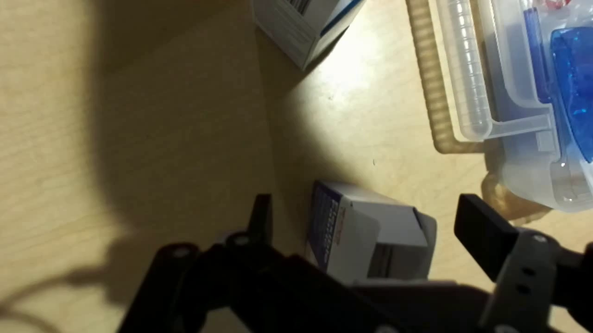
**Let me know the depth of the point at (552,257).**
10.4 cm

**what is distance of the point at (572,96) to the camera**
21.5 cm

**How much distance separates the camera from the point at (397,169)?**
26.6 cm

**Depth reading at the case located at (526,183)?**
24.4 cm

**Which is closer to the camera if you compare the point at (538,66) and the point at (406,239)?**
the point at (406,239)

